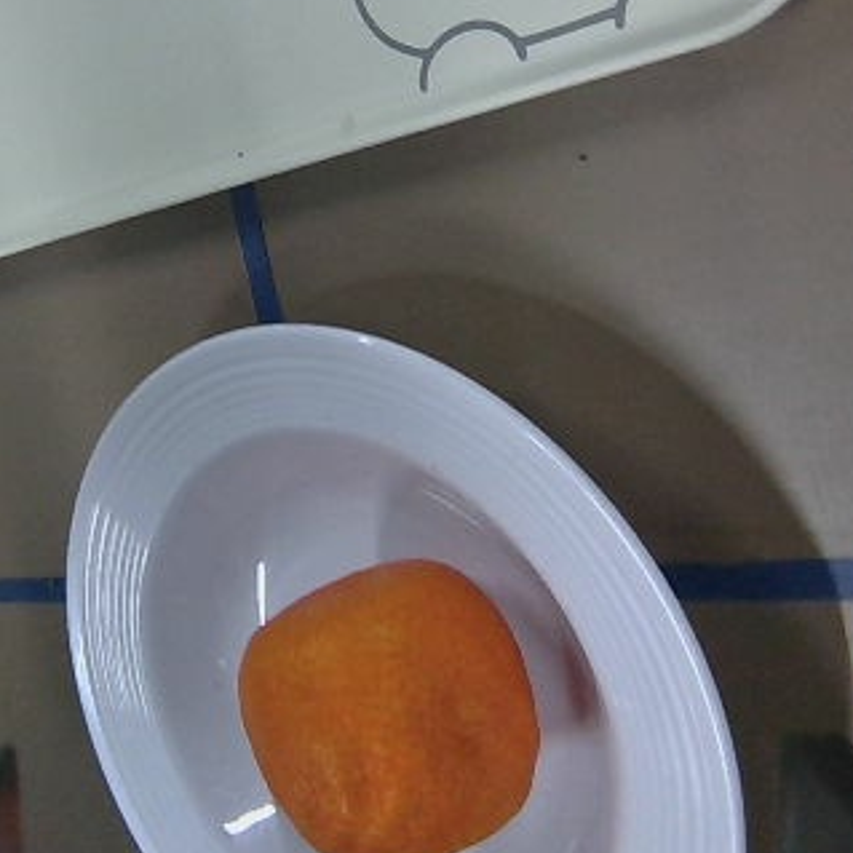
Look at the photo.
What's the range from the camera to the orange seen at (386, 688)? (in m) 0.285 m
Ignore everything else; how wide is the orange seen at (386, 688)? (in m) 0.069 m
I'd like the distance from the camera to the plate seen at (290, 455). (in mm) 344 mm
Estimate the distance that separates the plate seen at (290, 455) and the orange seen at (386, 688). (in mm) 79 mm
